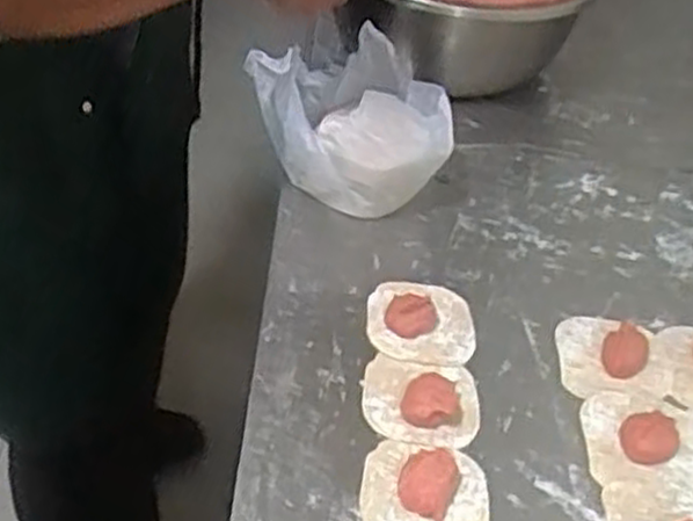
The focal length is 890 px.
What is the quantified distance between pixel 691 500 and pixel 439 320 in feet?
0.668

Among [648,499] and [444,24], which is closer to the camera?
[648,499]

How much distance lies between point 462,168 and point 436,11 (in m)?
0.141

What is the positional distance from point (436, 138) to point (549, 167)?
0.439ft

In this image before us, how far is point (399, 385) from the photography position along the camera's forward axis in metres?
0.614

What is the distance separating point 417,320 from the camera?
2.117 feet

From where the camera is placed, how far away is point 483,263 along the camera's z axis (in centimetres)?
71.5

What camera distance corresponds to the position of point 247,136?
1.763m

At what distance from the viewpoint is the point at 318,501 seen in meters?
0.550

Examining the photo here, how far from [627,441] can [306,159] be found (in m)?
0.315

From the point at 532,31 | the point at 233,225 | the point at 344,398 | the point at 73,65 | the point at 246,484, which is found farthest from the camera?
the point at 233,225

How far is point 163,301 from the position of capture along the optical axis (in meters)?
1.329

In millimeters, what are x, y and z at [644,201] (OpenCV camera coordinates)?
(256, -51, 771)

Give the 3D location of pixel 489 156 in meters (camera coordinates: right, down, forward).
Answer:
(0.130, -0.095, 0.810)

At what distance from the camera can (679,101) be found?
91.9 cm

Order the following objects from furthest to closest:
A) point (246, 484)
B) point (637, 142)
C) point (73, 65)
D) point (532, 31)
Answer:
point (637, 142) > point (532, 31) > point (73, 65) > point (246, 484)

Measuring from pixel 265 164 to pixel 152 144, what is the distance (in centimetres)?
61.7

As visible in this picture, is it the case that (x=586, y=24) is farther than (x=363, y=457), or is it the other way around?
(x=586, y=24)

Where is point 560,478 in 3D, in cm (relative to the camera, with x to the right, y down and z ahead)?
(13.6, 13.9, 57.8)

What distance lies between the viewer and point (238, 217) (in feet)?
6.298

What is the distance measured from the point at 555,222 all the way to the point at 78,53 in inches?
16.22

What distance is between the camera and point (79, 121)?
2.434ft

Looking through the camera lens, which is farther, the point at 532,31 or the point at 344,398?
the point at 532,31
